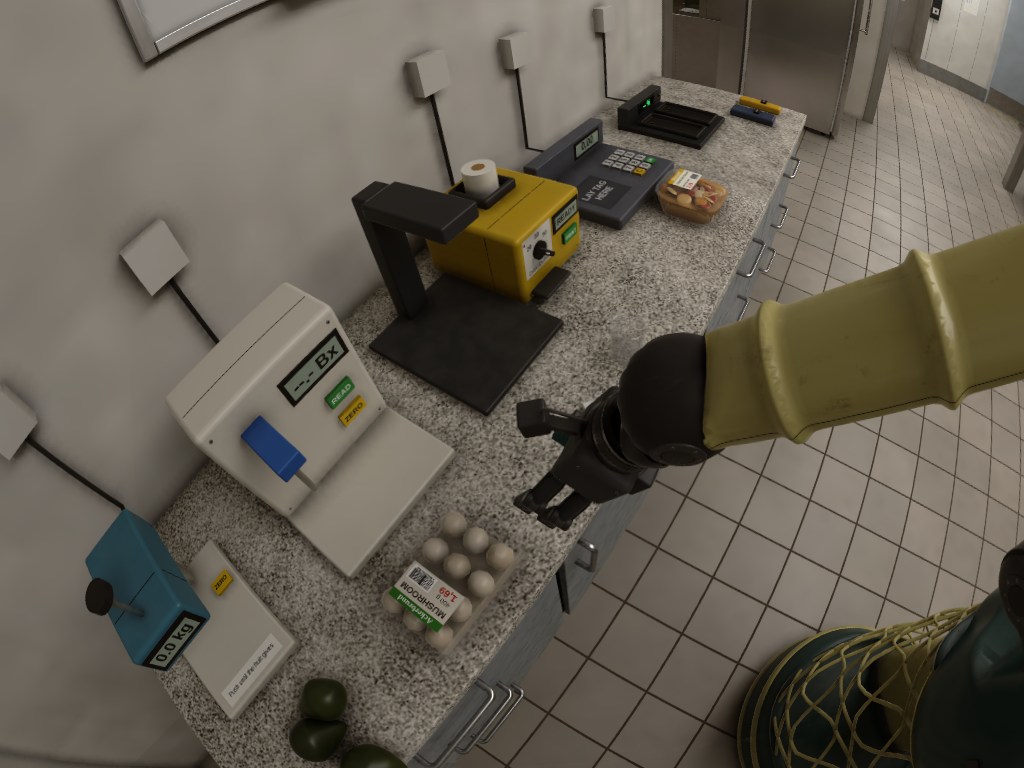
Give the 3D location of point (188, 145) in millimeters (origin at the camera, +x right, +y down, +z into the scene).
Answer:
(-485, -357, 553)

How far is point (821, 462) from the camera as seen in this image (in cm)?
146.0

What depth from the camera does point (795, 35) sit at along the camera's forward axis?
238.7 centimetres

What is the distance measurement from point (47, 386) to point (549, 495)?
74.4 cm

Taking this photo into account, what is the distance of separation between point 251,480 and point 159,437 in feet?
0.94

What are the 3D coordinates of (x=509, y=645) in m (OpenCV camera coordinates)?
(-0.004, 0.428, 0.715)

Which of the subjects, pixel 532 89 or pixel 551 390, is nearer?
pixel 551 390

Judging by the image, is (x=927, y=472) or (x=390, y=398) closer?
(x=390, y=398)

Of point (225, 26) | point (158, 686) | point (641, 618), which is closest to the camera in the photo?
point (225, 26)

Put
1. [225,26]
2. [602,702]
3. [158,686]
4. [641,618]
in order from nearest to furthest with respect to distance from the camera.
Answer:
[225,26] → [158,686] → [602,702] → [641,618]

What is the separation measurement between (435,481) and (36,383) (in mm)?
665

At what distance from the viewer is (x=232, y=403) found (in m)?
0.54

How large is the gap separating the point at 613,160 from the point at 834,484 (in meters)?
1.29

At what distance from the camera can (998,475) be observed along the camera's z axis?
1246mm

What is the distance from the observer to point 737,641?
1179mm

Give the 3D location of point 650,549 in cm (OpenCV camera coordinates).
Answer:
(42.7, 51.0, 139.5)

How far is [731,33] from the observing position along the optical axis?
251.5 centimetres

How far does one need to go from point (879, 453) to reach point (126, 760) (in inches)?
105.92

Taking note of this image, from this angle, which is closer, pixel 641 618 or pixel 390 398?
pixel 390 398

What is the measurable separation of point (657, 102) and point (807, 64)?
7.683ft

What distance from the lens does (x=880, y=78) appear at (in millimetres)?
2646

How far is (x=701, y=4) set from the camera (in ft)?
9.34

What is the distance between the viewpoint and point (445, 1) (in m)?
0.78
